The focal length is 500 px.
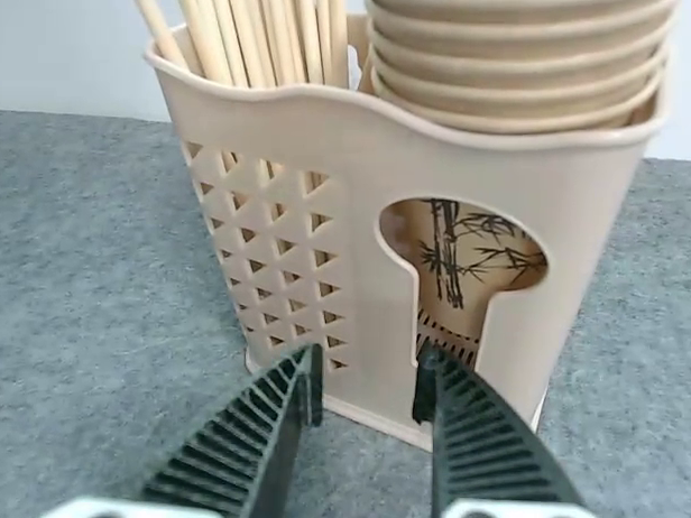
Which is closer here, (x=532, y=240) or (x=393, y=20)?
(x=393, y=20)

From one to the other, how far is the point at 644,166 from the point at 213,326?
13.23 inches

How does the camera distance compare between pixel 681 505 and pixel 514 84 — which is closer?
pixel 514 84

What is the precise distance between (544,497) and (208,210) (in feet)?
0.49

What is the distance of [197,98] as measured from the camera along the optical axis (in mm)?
152

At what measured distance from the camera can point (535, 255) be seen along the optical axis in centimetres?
14.0

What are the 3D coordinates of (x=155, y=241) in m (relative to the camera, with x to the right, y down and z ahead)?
(-0.127, -0.012, 0.341)

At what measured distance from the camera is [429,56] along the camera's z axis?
0.11m

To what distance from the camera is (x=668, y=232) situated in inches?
12.71

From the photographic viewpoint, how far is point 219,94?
145 mm

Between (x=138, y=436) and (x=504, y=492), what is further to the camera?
(x=138, y=436)

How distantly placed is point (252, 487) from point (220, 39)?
5.89 inches

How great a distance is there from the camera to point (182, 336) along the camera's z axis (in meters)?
0.28

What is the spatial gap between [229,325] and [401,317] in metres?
0.14

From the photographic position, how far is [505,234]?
0.449 feet

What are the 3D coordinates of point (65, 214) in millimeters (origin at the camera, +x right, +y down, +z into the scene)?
(-201, -32, 369)

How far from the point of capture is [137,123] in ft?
1.56

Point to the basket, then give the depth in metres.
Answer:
[322, 182], 0.155 metres

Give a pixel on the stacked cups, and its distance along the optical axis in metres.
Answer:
[517, 58], 0.103 metres
